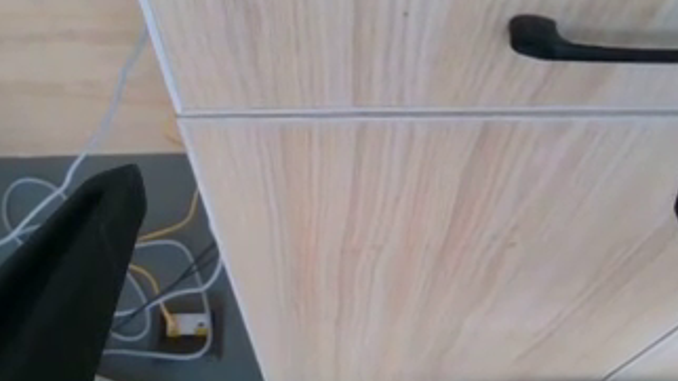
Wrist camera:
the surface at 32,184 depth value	116.5 cm
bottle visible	false
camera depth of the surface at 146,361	104.8 cm
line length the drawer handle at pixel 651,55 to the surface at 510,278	29.9 cm
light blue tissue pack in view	false
